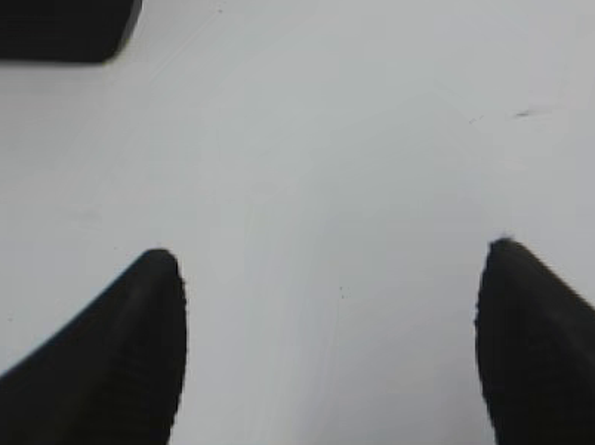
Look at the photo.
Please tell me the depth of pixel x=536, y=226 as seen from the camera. 358 millimetres
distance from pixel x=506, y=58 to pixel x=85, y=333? 362 millimetres
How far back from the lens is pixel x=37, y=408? 79 millimetres
